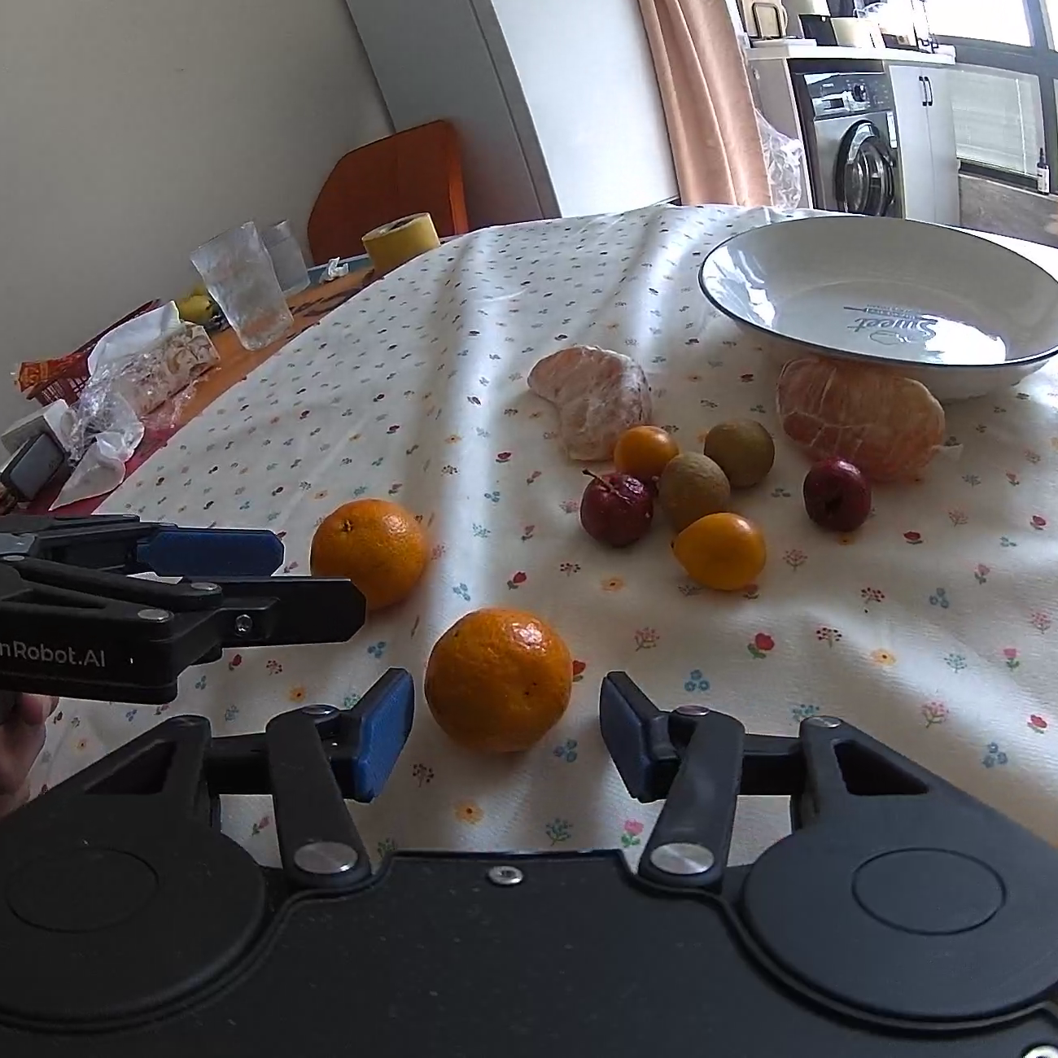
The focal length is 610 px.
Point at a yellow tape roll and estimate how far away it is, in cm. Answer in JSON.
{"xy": [400, 238], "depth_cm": 59.5}
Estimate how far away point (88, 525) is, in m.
0.198
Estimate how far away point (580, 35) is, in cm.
85.2
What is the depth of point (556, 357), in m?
0.305
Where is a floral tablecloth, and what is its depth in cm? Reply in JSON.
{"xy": [854, 676], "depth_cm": 14.6}
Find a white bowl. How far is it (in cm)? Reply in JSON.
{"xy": [749, 286], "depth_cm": 30.2}
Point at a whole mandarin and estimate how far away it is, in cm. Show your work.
Location: (496, 678)
Opposite edges: (446, 732), (551, 627)
Size in the image = √((551 − 446)² + (732 − 627)²) = 148 px
True size ≈ 4.0 cm
Distance = focal length × true size ÷ size in the image = 610 × 4.0 ÷ 148 = 16.5 cm
